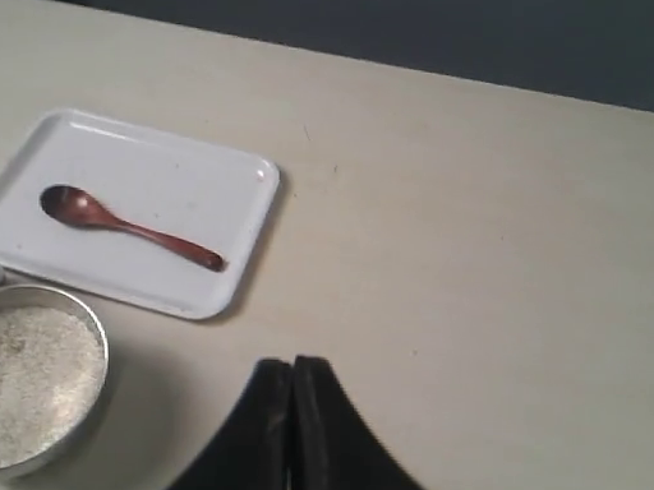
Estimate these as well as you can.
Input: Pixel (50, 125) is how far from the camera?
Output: Around 64.8cm.
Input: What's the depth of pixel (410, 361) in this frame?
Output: Around 52.8cm.
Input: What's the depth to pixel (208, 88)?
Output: Around 70.8cm.
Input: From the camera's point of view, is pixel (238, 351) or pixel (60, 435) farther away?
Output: Pixel (238, 351).
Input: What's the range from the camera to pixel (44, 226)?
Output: Around 57.6cm.
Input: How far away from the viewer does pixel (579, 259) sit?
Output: Around 60.9cm.
